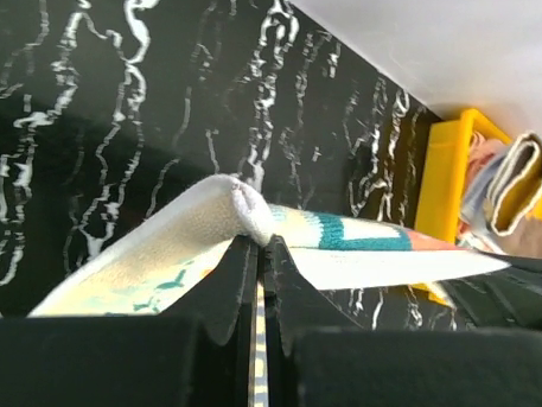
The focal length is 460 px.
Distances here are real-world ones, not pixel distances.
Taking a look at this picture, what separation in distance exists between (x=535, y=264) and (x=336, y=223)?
0.551ft

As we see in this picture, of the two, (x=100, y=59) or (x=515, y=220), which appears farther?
(x=515, y=220)

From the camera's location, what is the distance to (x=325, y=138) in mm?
494

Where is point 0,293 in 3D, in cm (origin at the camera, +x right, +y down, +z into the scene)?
(-17.6, 5.8, 29.9)

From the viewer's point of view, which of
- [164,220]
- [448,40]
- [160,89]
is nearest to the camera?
[164,220]

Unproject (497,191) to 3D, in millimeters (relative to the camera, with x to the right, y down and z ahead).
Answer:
(262, -14, 534)

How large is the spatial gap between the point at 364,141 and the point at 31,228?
364 millimetres

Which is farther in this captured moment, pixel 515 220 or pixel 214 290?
pixel 515 220

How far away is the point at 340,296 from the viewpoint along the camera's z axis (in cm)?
51.9

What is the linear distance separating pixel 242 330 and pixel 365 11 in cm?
43.3

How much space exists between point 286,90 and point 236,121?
7.0cm

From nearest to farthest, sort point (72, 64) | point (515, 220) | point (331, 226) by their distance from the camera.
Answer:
point (331, 226)
point (72, 64)
point (515, 220)

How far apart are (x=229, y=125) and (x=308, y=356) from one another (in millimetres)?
387

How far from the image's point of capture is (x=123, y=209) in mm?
351

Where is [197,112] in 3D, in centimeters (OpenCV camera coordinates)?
(-6.2, -7.8, 38.9)

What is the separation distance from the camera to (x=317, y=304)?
0.293 feet

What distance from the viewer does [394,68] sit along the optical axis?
1.774 ft

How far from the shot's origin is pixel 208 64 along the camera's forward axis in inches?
15.49

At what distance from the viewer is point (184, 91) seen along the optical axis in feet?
1.246

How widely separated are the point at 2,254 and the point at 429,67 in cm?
45.8

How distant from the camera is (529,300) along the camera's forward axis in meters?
0.264

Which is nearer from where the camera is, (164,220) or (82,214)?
(164,220)

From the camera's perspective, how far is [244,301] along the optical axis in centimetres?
9.1
